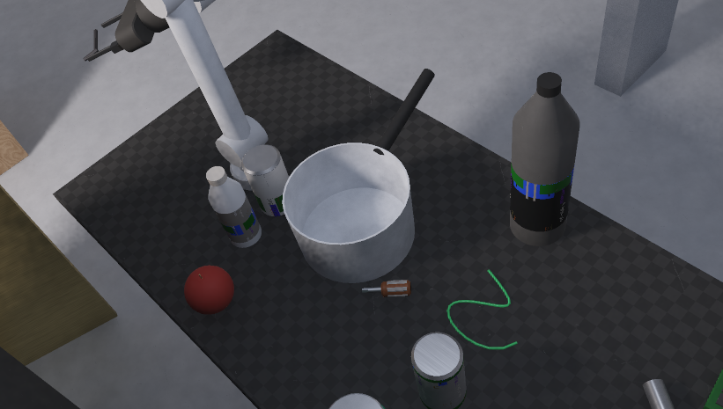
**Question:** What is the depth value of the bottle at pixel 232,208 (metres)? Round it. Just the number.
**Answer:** 1.1

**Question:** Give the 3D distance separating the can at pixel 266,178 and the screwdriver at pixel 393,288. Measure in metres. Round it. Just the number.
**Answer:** 0.3

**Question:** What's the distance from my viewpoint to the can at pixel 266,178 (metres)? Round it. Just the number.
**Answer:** 1.1

